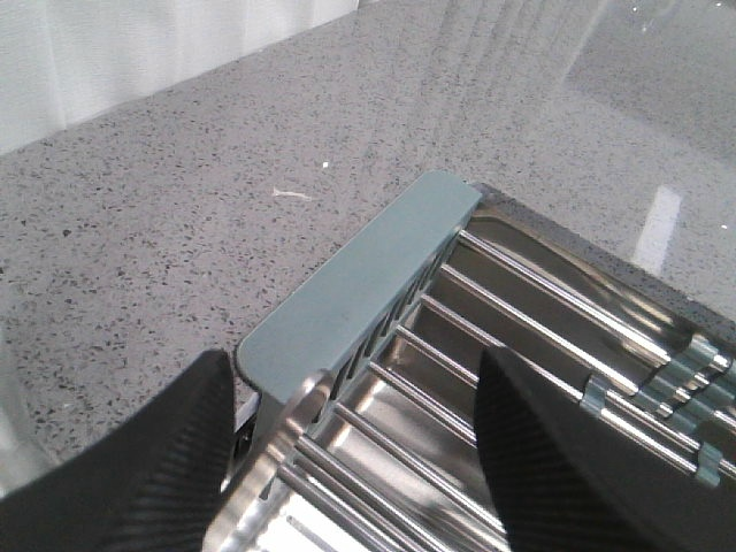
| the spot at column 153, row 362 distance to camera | 8.7 inches |
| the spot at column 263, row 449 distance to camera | 9.2 inches |
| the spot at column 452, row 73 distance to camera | 17.8 inches |
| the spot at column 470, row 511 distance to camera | 11.0 inches |
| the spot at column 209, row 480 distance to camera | 3.9 inches |
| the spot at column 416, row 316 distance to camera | 14.5 inches |
